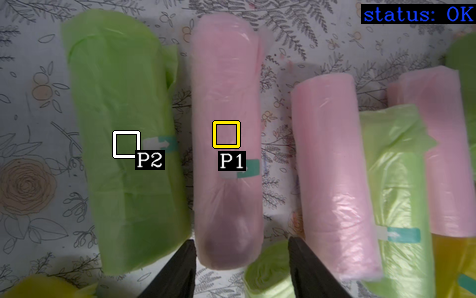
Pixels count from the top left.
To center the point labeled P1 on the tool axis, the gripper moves 0.9 cm to the left and 5.0 cm up.
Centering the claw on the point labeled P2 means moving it 6.3 cm to the left and 4.8 cm up.
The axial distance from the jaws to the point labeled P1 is 3.1 cm.
